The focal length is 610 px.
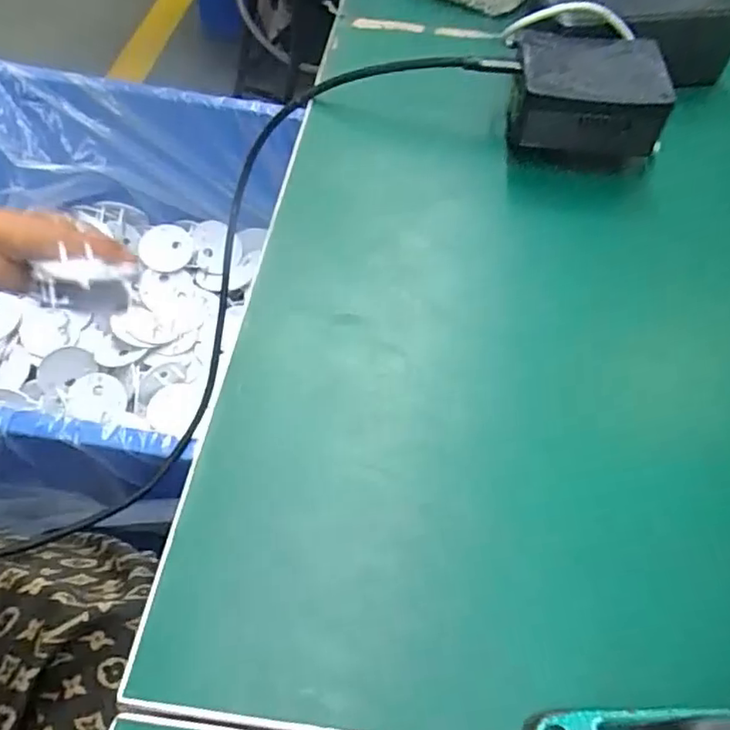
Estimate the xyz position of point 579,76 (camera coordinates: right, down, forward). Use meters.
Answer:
(0.114, -0.153, 0.323)

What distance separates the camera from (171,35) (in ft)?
5.63

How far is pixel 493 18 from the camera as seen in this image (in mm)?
435

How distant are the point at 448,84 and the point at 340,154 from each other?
0.07 meters

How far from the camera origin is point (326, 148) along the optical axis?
1.178ft

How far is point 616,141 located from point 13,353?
0.67m

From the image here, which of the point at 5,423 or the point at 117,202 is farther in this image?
the point at 117,202

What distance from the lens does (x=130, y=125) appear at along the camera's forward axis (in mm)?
649

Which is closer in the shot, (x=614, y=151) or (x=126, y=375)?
(x=614, y=151)

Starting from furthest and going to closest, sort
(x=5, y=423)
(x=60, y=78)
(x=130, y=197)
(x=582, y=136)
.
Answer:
1. (x=130, y=197)
2. (x=60, y=78)
3. (x=5, y=423)
4. (x=582, y=136)

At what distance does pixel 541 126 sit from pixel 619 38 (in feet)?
0.27

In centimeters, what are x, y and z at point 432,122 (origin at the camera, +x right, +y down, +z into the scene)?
(4.0, -14.2, 35.8)

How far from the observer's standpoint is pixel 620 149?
0.33 m

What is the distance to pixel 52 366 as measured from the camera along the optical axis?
67.0cm

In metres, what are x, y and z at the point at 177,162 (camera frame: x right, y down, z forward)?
(-0.208, -0.224, 0.676)

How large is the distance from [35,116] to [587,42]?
1.822 ft

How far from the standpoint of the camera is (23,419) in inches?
16.21

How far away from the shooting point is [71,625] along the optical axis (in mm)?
269

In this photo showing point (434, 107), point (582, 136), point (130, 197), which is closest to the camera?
point (582, 136)

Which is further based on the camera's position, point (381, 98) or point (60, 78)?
point (60, 78)

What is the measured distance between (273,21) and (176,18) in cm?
50.1

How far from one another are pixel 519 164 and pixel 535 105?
3.3 centimetres

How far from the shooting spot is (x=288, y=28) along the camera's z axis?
4.433 ft
